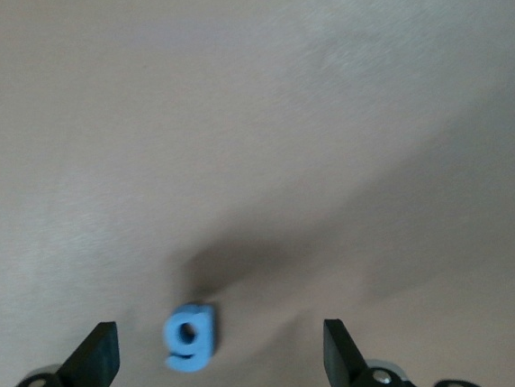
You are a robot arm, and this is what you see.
What would it take, sideways and vertically, for the arm to point at the slate blue rounded foam letter?

1.8 centimeters to the left, then 1.2 centimeters down

What's the approach distance from the fingertips to the slate blue rounded foam letter?
A) 5.0 centimeters
B) 8.1 centimeters
C) 3.1 centimeters
D) 1.9 centimeters

D)

